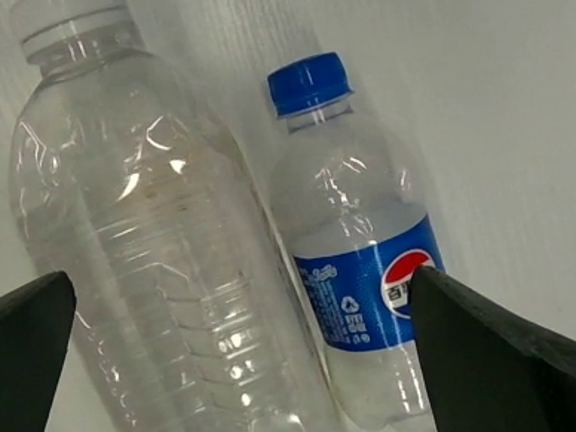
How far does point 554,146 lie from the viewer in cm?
27.3

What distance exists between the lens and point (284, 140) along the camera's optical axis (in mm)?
260

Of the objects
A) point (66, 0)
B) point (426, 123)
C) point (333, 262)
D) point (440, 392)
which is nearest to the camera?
point (440, 392)

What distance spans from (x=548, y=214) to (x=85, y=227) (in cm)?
21.0

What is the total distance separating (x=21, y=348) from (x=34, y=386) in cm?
1.2

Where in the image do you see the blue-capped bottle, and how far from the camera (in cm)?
[355, 272], 22.0 cm

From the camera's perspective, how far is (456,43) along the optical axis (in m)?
0.258

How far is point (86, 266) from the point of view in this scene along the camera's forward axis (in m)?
0.193

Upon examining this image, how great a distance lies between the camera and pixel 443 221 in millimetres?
276

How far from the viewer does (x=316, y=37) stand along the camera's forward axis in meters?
0.251

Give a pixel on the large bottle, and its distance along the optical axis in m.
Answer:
(177, 331), 0.204 m

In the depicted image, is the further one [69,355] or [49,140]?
[69,355]

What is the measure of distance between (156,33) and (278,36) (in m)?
0.052

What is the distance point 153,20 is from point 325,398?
0.171 meters

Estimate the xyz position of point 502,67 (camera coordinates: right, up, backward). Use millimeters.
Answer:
(95, 66, -262)

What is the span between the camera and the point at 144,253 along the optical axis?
0.193 m

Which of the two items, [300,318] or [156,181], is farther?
[300,318]

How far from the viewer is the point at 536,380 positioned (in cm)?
8.2

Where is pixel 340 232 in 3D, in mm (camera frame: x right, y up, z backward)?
(19, -6, -219)
